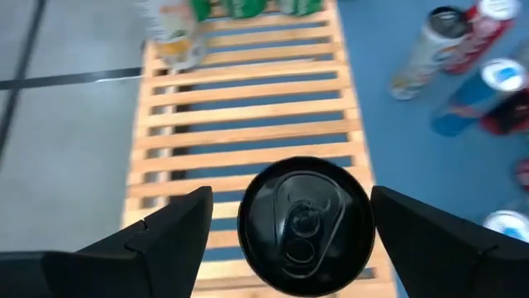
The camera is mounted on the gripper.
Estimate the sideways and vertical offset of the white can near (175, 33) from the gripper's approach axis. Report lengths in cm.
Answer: 10.7 cm left; 7.6 cm up.
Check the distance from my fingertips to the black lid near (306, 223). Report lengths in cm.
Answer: Approx. 1.4 cm.
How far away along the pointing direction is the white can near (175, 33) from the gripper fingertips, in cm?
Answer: Approx. 20.9 cm.
